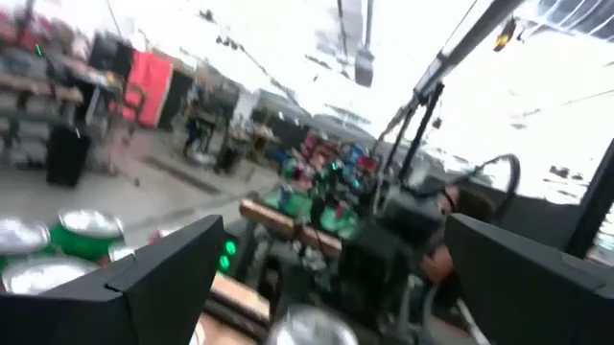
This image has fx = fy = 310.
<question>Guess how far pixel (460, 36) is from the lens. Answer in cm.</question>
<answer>~213.2 centimeters.</answer>
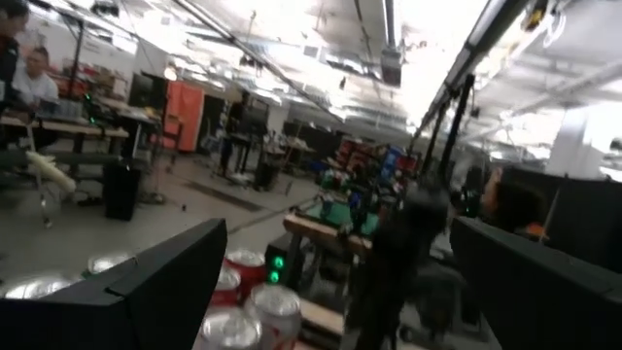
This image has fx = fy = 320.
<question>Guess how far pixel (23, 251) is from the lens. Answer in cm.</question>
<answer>~222.6 centimeters.</answer>
